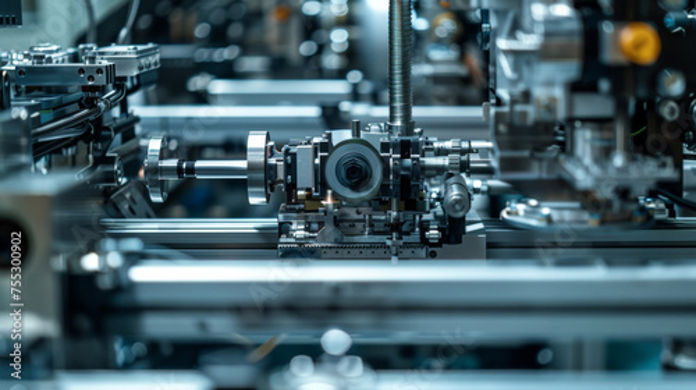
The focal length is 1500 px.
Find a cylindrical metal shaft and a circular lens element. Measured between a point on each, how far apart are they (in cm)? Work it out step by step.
Cylindrical metal shaft: at (202, 169), depth ≈ 129.0 cm
Circular lens element: at (354, 172), depth ≈ 120.6 cm
Gap across the image ≈ 13.0 cm
Depth gap = 129.0 − 120.6 = 8.4 cm
Distance = √(gap across the image² + depth gap²) = √(13.0² + 8.4²) = 15.5 cm
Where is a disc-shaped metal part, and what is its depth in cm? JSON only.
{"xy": [258, 167], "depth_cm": 124.0}
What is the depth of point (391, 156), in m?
1.211
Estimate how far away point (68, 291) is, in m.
1.009
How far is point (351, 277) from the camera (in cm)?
102.5
